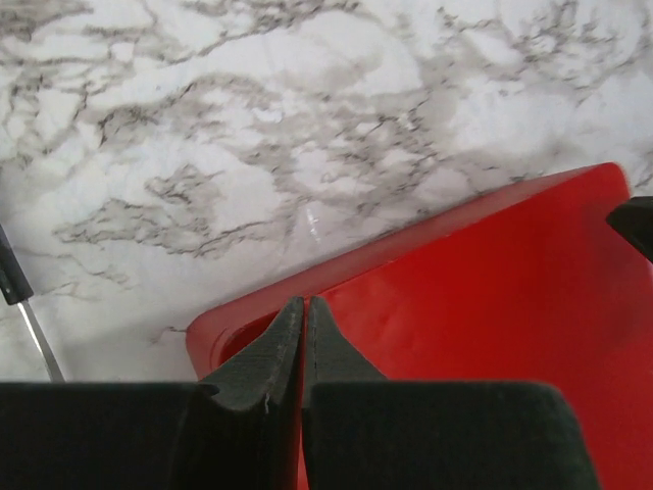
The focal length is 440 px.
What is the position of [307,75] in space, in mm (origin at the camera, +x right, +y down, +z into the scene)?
(-10, -91, 238)

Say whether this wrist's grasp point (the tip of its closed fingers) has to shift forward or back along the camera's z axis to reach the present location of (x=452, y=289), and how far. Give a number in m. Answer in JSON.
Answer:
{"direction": "forward", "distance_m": 0.039}

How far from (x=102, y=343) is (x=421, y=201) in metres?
0.186

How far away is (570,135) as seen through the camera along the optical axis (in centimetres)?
33.6

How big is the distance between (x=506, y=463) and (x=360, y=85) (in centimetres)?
24.7

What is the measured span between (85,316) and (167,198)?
6.1cm

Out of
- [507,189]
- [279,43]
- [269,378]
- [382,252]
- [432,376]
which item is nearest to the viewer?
[269,378]

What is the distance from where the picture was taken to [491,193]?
28.7 centimetres

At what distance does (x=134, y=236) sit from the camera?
0.639ft

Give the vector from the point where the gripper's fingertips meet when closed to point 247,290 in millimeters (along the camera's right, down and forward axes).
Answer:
(-32, 2, 67)

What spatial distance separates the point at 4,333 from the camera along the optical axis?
17.1 centimetres

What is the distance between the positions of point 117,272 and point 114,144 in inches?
2.20

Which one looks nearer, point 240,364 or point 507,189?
point 240,364

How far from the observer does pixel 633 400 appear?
0.238 metres

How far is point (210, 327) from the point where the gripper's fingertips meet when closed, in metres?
0.052

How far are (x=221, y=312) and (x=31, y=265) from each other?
0.078m

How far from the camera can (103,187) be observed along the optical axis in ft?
0.625

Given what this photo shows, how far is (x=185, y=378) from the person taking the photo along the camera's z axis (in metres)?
0.200

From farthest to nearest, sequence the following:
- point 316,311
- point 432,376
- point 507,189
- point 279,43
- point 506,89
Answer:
point 506,89
point 507,189
point 279,43
point 432,376
point 316,311

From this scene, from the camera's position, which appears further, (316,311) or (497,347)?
(497,347)

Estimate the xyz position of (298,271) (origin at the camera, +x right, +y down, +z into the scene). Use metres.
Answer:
(-0.014, 0.013, 0.229)

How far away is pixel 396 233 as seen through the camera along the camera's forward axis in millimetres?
254

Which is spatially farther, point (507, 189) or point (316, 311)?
point (507, 189)

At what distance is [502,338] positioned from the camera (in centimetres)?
19.8

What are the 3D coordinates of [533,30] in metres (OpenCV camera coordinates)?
(0.153, -0.159, 0.324)

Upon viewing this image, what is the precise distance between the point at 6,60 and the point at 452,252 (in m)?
0.199

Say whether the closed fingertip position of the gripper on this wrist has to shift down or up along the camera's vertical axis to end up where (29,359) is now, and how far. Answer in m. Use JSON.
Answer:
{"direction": "down", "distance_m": 0.025}
